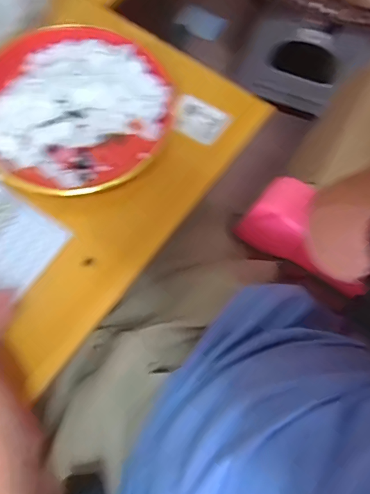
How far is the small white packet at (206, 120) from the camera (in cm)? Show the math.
Edges: (178, 101), (228, 126)
Actual size ≈ 6.5 cm
Size in pixels = √((228 - 178)² + (126 - 101)²) = 56 px
Focal length ≈ 420 px
Distance from the camera = focal length · actual size / size in pixels = 420 · 6.5 / 56 = 48.8 cm
